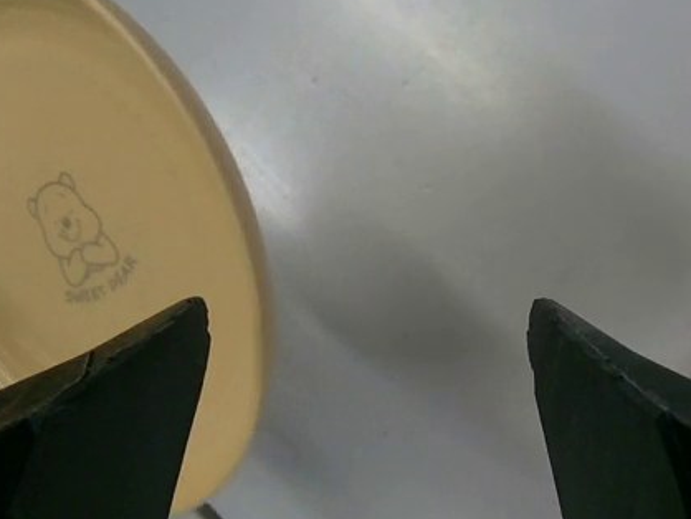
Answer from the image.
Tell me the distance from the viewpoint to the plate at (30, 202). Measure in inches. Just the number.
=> 9.3
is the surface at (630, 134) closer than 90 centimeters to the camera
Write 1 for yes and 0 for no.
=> 1
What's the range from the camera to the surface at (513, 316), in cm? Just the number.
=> 41.1
